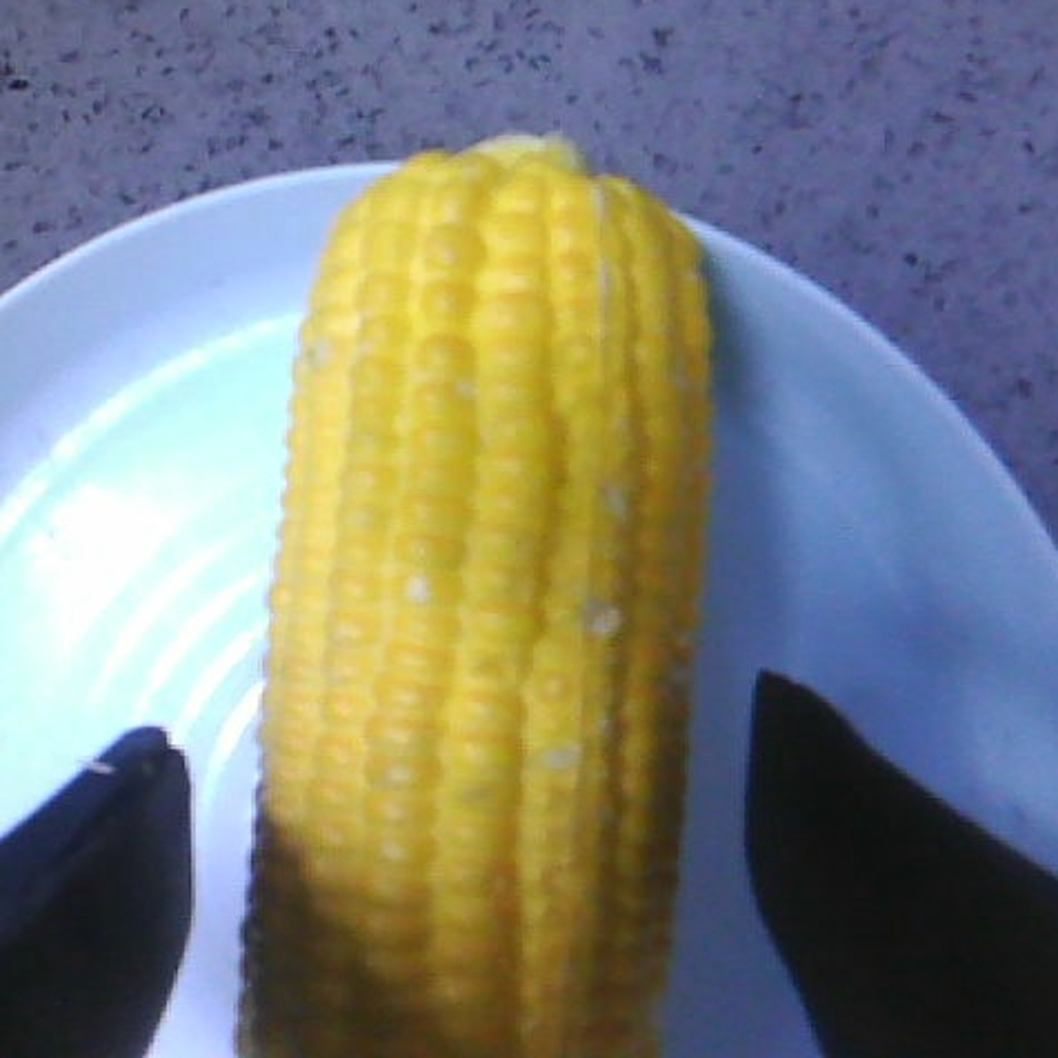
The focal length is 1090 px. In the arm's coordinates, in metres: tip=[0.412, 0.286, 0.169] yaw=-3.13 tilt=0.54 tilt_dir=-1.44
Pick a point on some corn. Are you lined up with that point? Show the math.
Corn: at (490, 570)
Going straight down, the gripper lands at: (483, 799)
Gap right in the picture ≈ 0.002 m
Gap up in the picture ≈ 0.024 m
Picture right, in the arm's axes = (cos(yaw), sin(yaw)) = (cos(-3.13), sin(-3.13)) = (-1.000, -0.012)
Picture up, in the arm's axes = (-sin(yaw), cos(yaw)) = (0.012, -1.000)
Move = gap right * picture right + gap up * picture up = 0.002 * (-1.000, -0.012) + 0.024 * (0.012, -1.000) = (-0.002, -0.024) m
Goal = tip + move = (0.412, 0.286) + (-0.002, -0.024) = (0.410, 0.262) m
Distance to move = sqrt((-0.002)^2 + (-0.024)^2) = 0.024 m
Lined up (within 0.02 m)? 0.024 >= 0.02, so no
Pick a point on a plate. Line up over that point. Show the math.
Plate: at (25, 570)
Going straight down, the gripper lands at: (483, 799)
Gap right in the picture ≈ -0.071 m
Gap up in the picture ≈ 0.032 m
Picture right, in the arm's axes = (cos(yaw), sin(yaw)) = (cos(-3.13), sin(-3.13)) = (-1.000, -0.012)
Picture up, in the arm's axes = (-sin(yaw), cos(yaw)) = (0.012, -1.000)
Move = gap right * picture right + gap up * picture up = -0.071 * (-1.000, -0.012) + 0.032 * (0.012, -1.000) = (0.071, -0.031) m
Goal = tip + move = (0.412, 0.286) + (0.071, -0.031) = (0.483, 0.255) m
Distance to move = sqrt(0.071^2 + (-0.031)^2) = 0.077 m
Already lined up (within 0.02 m)? 0.077 >= 0.02, so no
